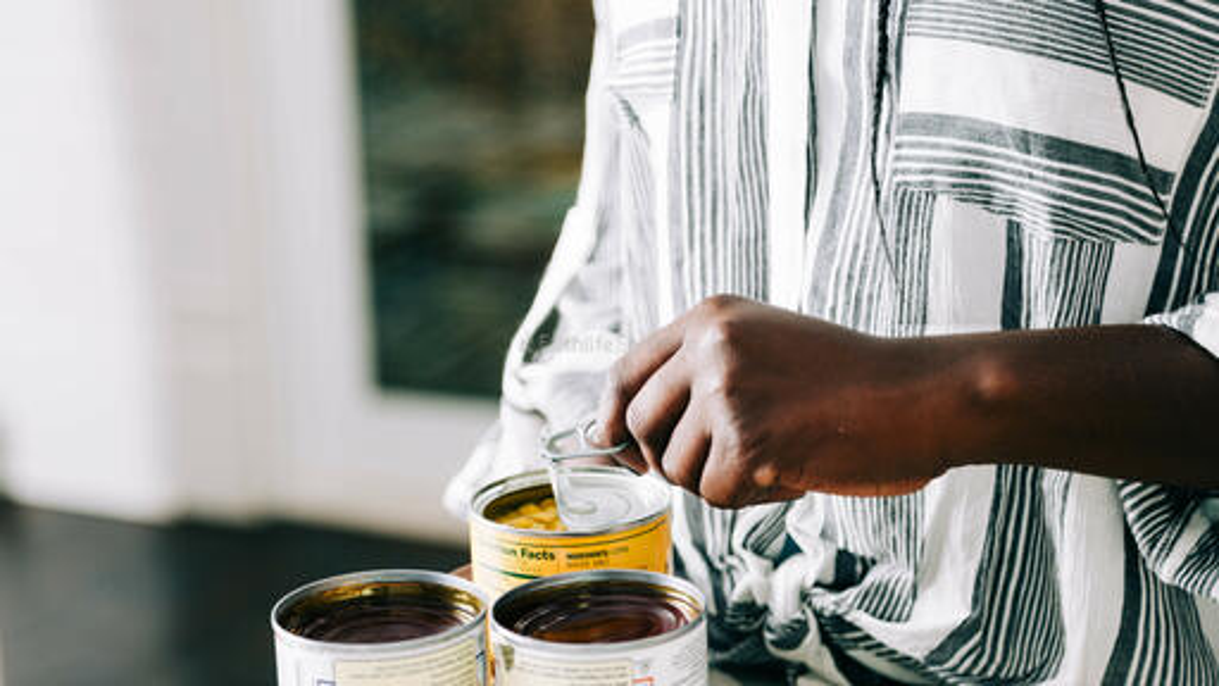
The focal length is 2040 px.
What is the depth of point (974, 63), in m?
0.776
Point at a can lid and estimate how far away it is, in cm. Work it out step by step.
Position in the image: (586, 491)
Edges: (555, 432), (613, 522)
Apparent span = √((613 − 555)² + (522 − 432)²) = 107 px
Actual span ≈ 4.1 cm
Depth = focal length × actual span ÷ apparent span = 2040 × 4.1 ÷ 107 = 78.2 cm
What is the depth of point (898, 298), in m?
0.806
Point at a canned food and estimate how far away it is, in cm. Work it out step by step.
Position in the image: (555, 549)
Edges: (470, 539), (667, 515)
Apparent span = √((667 − 470)² + (539 − 515)²) = 198 px
Actual span ≈ 7.3 cm
Depth = focal length × actual span ÷ apparent span = 2040 × 7.3 ÷ 198 = 75.2 cm
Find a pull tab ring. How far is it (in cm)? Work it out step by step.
Position in the image: (577, 444)
Edges: (544, 446), (629, 441)
Apparent span = √((629 − 544)² + (446 − 441)²) = 85 px
Actual span ≈ 3.7 cm
Depth = focal length × actual span ÷ apparent span = 2040 × 3.7 ÷ 85 = 88.8 cm
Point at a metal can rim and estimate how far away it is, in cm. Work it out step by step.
Position in the image: (379, 577)
Edges: (272, 620), (489, 601)
Apparent span = √((489 − 272)² + (620 − 601)²) = 218 px
Actual span ≈ 7.2 cm
Depth = focal length × actual span ÷ apparent span = 2040 × 7.2 ÷ 218 = 67.4 cm
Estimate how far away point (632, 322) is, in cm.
95.8
